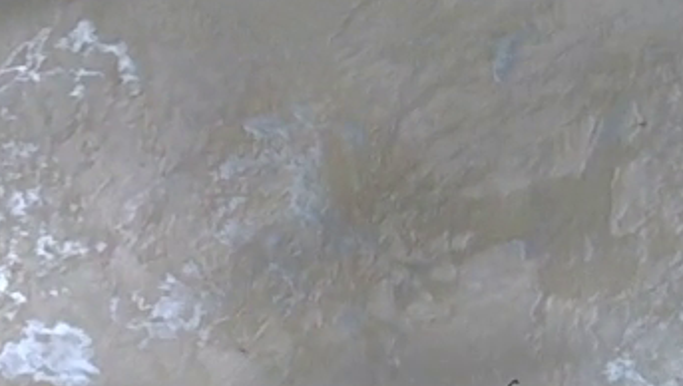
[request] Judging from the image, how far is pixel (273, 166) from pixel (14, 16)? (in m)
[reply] 0.072 m
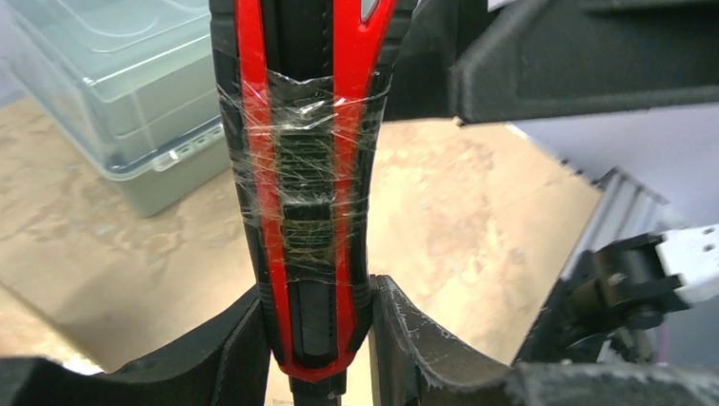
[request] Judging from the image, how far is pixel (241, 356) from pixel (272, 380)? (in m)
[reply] 0.370 m
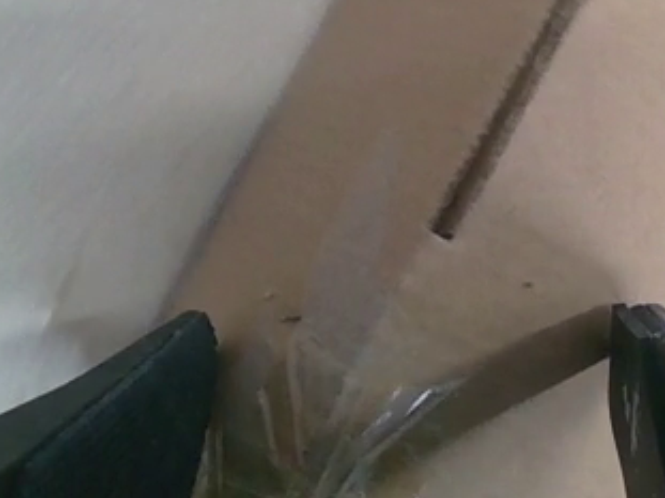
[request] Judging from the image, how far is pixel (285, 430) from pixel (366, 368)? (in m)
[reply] 0.015 m
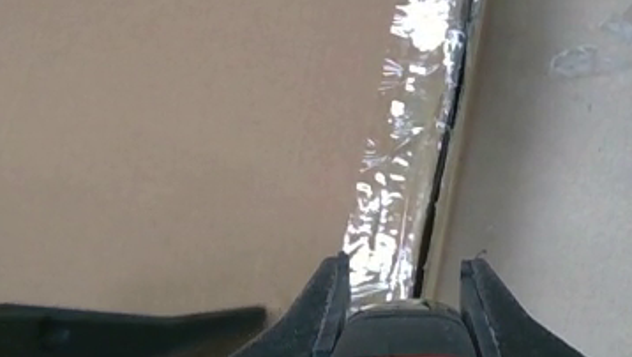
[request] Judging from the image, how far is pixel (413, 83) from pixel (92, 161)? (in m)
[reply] 0.113 m
